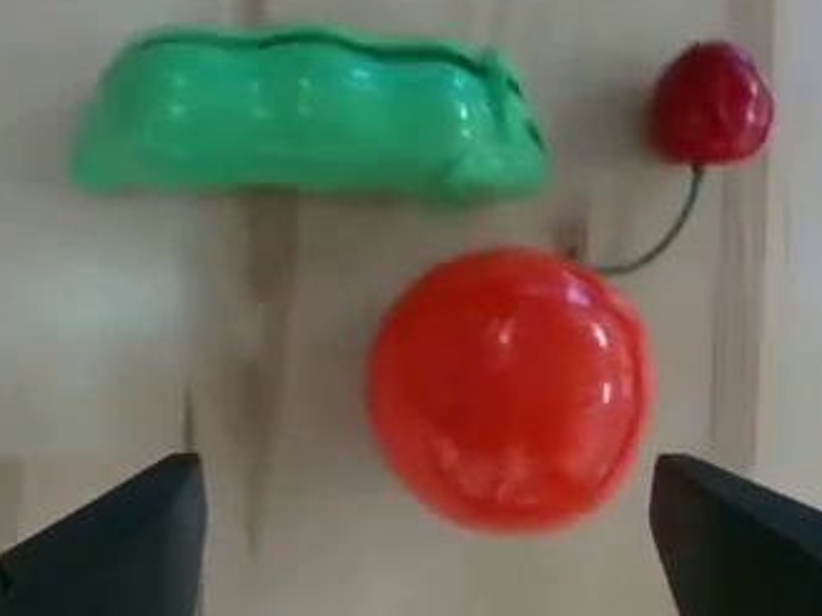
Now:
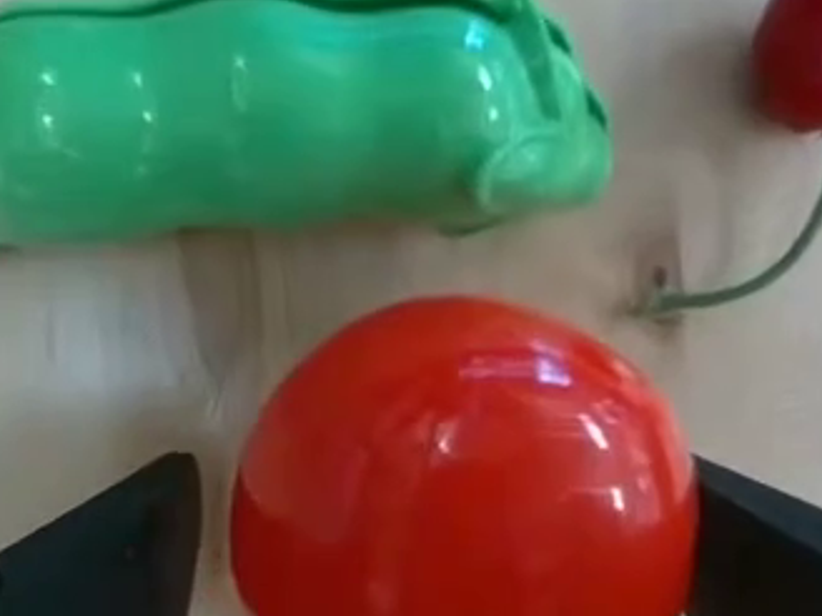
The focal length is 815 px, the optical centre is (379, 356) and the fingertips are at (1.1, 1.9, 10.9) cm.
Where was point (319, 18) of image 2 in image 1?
[361, 61]
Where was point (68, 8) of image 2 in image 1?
[203, 39]
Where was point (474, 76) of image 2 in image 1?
[456, 108]
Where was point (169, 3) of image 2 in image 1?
[268, 42]
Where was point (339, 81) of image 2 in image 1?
[371, 103]
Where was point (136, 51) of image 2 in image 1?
[245, 71]
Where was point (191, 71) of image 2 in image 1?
[278, 88]
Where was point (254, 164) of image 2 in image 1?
[311, 151]
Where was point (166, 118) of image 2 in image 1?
[260, 117]
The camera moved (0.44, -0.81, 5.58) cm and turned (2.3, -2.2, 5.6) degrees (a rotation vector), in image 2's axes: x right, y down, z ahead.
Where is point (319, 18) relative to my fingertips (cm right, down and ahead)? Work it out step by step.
In image 1: (361, 61)
Lens distortion: small
Corrected for the turn = (361, 61) rotated by (-2.3, 2.2, -5.6) degrees = (366, 99)
Disparity in y = 99 - 18 = 81 px
Pixels from centre = 99 - 356 = -257 px
Depth = (focal length * move down - pixels from centre * move ahead) / disparity = (815 * (-0.81) - (-257) * 5.58) / 81 = (-660.15 - (-1434.06)) / 81 = 773.91 / 81 = 9.6 cm
Right of the camera = (x - centre x) * depth / focal length = (319 - 379) * 9.6 / 815 = -0.7 cm
Down from the camera = (y - centre y) * depth / focal length = (18 - 356) * 9.6 / 815 = -4.0 cm
Offset = (right, down, depth) - fingertips = (-0.7, -4.0, 9.6) - (1.1, 1.9, 10.9) = (-1.8, -5.9, -1.3) cm
Would closing now pinch that exact spot? no
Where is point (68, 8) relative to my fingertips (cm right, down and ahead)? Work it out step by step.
In image 1: (203, 39)
Lens distortion: small
Corrected for the turn = (203, 39) rotated by (-2.3, 2.2, -5.6) degrees = (210, 95)
Disparity in x = 210 - 68 = 142 px
Pixels from centre = 210 - 379 = -169 px
Depth = (focal length * move right - pixels from centre * move ahead) / disparity = (815 * 0.44 - (-169) * 5.58) / 142 = (358.6 - (-943.02)) / 142 = 1301.62 / 142 = 9.2 cm
Right of the camera = (x - centre x) * depth / focal length = (68 - 379) * 9.2 / 815 = -3.5 cm
Down from the camera = (y - centre y) * depth / focal length = (8 - 356) * 9.2 / 815 = -3.9 cm
Offset = (right, down, depth) - fingertips = (-3.5, -3.9, 9.2) - (1.1, 1.9, 10.9) = (-4.6, -5.8, -1.7) cm
Would closing now pinch that exact spot? no
